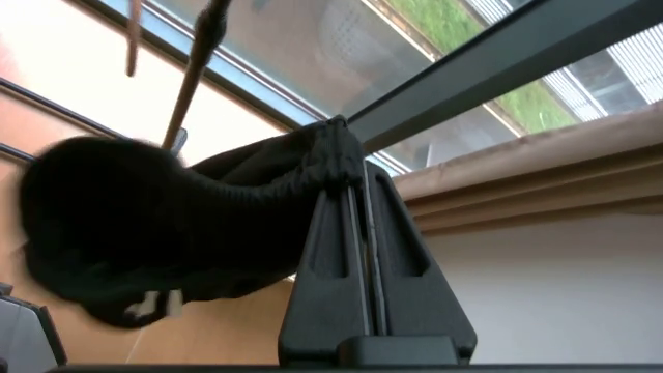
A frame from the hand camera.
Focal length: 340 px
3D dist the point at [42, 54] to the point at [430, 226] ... 1335 mm
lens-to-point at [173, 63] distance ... 1170 mm
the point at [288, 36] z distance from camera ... 1140 mm
